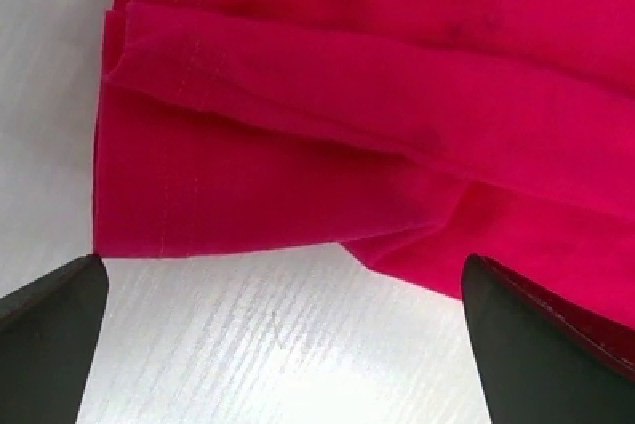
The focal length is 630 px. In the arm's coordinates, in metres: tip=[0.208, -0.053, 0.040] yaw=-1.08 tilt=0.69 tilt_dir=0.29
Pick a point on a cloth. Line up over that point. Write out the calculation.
Cloth: pixel (435, 36)
Spot straight below the gripper: (273, 254)
Gap right in the picture ≈ 0.048 m
Gap up in the picture ≈ 0.056 m
Picture right, in the arm's axes = (cos(yaw), sin(yaw)) = (cos(-1.08), sin(-1.08)) = (0.471, -0.882)
Picture up, in the arm's axes = (-sin(yaw), cos(yaw)) = (0.882, 0.471)
Move = gap right × picture right + gap up × picture up = 0.048 × (0.471, -0.882) + 0.056 × (0.882, 0.471) = (0.072, -0.016) m
New position = tip + move = (0.208, -0.053) + (0.072, -0.016) = (0.280, -0.069) m
Distance to move = √(0.072² + (-0.016)²) = 0.074 m
Lined up to begin with (within 0.02 m)? 0.074 ≥ 0.02, so no
